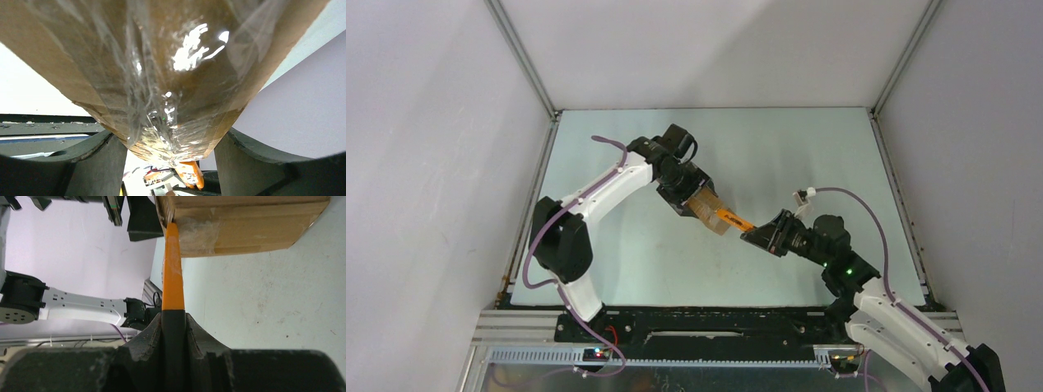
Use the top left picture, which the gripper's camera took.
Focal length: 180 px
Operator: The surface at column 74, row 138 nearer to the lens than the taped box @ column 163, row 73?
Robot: No
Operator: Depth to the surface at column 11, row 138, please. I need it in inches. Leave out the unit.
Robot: 12.0
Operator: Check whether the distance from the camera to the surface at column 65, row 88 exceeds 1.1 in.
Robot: Yes
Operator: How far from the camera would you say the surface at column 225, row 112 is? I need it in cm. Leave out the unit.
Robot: 7.7
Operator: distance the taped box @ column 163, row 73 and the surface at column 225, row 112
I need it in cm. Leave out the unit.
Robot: 3.7
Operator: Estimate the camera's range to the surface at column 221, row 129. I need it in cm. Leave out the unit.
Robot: 9.2
